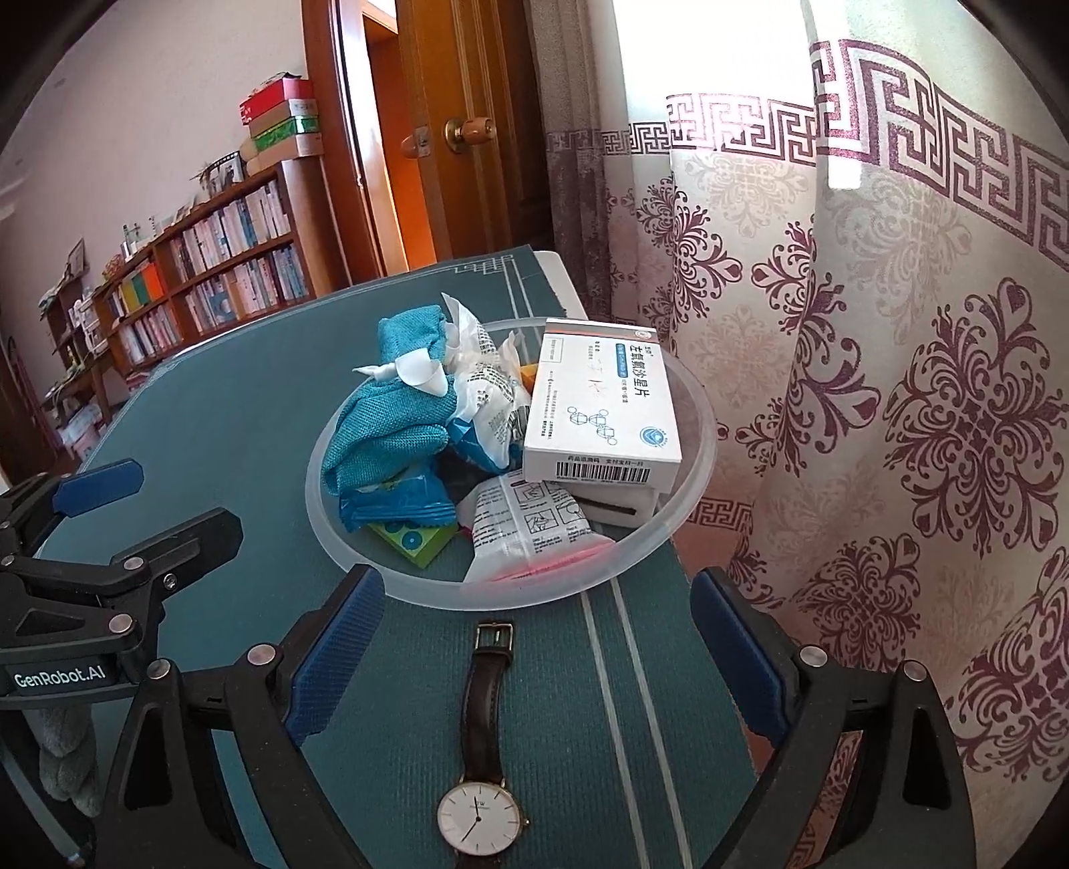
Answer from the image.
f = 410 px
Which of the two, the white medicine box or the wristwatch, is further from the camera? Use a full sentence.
Of the white medicine box and the wristwatch, the more distant from the viewpoint is the white medicine box.
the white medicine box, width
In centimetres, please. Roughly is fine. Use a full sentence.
Width-wise, the white medicine box comes in at 6 centimeters.
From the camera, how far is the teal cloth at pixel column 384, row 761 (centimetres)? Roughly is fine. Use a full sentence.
The teal cloth at pixel column 384, row 761 has a depth from the camera of 12 centimeters.
